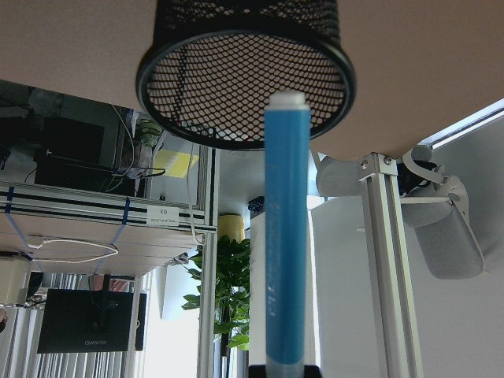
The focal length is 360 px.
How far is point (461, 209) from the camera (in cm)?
145.5
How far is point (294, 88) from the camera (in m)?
0.19
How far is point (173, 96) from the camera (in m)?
0.18
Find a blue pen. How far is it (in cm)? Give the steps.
Location: (285, 237)
Endpoints: (265, 234), (306, 234)
Apparent size = 306 − 265 = 41 px
Real size ≈ 1.2 cm
Distance from the camera = focal length × real size / apparent size = 360 × 1.2 / 41 = 10.5 cm
